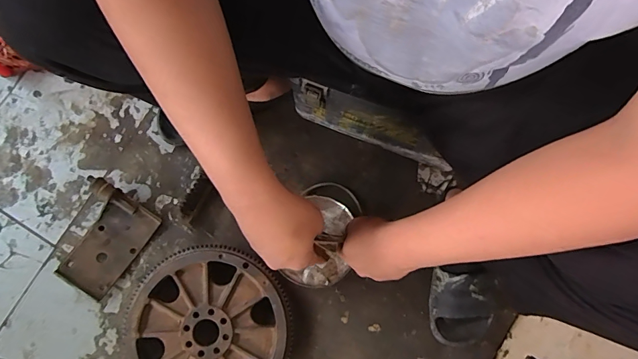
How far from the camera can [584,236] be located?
0.302 m

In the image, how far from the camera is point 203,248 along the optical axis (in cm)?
76.8

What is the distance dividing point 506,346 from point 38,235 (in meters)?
0.958

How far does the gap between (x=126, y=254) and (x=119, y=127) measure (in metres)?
0.272

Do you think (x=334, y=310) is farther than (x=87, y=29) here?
Yes

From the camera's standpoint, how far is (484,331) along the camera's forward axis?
718mm

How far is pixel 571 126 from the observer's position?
33.3 centimetres

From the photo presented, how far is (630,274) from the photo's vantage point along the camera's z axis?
36.4cm

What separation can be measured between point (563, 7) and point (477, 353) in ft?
2.233

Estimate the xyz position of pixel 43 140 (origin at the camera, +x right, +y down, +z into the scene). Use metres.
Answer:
(-0.585, -0.083, 0.839)

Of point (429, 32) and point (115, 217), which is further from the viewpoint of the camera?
point (115, 217)

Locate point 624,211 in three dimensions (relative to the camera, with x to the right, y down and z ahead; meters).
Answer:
(0.211, 0.022, 0.273)

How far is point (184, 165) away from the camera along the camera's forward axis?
2.720 feet

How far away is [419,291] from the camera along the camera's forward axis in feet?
2.599

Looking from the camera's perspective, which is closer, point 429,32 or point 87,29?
point 429,32

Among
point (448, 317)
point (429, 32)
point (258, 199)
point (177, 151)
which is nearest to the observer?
point (429, 32)

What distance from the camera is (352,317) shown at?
0.774 m

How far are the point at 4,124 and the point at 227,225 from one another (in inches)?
21.02

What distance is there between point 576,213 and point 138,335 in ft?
2.379

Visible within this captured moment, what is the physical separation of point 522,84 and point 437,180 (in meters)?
0.434

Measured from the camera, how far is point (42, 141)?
83.8cm

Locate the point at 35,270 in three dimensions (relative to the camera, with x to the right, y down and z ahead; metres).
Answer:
(-0.561, 0.179, 0.781)

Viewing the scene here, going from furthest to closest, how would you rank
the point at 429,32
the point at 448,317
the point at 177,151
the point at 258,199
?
the point at 177,151 > the point at 448,317 > the point at 258,199 > the point at 429,32
